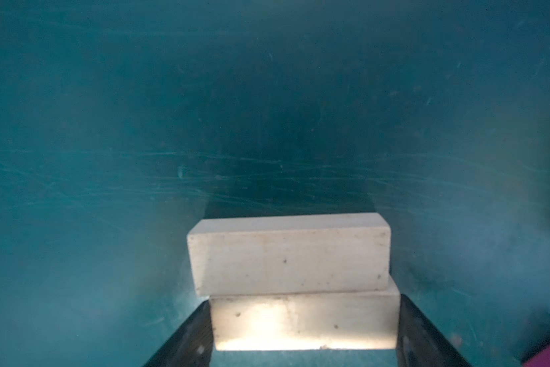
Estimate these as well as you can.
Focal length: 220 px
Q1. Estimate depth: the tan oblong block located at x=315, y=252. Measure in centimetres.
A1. around 8.2 cm

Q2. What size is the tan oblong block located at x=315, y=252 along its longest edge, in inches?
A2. around 2.9 in

